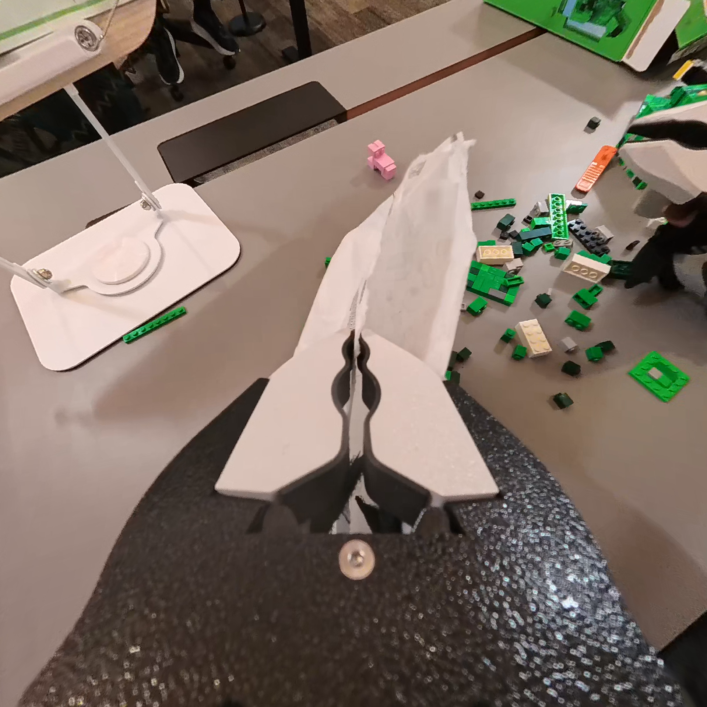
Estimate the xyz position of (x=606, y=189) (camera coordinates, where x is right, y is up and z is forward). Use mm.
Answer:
(282, 183, 331)

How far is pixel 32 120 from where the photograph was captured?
1374 mm

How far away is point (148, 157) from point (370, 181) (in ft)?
1.02

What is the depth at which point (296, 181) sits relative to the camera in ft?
1.22

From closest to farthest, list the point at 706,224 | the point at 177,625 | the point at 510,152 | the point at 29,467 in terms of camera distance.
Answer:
the point at 177,625, the point at 706,224, the point at 29,467, the point at 510,152

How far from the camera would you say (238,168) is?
39.0 centimetres

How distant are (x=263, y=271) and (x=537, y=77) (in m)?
0.47

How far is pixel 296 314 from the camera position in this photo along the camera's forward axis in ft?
0.98

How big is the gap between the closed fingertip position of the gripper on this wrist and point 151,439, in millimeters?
227

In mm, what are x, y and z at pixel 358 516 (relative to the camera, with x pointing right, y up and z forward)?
(3, -123, 225)

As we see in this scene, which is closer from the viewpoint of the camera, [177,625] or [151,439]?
[177,625]

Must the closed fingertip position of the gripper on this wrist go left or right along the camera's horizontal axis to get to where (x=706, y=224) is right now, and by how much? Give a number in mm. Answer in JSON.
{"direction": "right", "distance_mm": 263}

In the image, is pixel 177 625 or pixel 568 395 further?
pixel 568 395

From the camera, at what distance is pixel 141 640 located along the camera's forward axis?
4.1cm

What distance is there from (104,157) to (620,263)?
0.65m

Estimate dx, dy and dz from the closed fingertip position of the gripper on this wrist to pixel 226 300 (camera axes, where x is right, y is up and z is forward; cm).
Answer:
(-13.3, 4.6, 16.6)

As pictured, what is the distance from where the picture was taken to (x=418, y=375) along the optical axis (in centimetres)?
9.8

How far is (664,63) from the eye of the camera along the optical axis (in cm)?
39.9

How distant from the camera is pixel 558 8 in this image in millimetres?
428

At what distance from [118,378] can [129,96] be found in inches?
73.59

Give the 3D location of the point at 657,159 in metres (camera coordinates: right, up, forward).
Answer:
(0.198, 0.127, 0.193)

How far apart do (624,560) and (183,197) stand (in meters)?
0.54

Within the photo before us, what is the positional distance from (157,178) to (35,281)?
0.626 feet

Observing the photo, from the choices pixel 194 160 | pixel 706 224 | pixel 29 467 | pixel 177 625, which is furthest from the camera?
pixel 194 160

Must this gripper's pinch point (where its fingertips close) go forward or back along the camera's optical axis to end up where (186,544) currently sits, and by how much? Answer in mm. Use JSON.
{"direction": "back", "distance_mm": 89}

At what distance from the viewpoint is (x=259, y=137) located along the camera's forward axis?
0.41m
